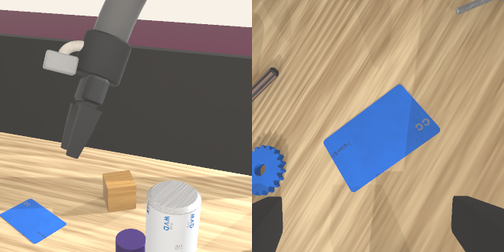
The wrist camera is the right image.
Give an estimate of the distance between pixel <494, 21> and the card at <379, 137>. 132 millimetres
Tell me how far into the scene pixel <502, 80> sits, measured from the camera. 196 millimetres
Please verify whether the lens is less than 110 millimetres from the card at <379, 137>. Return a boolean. false
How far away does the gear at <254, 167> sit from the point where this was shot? 217 millimetres
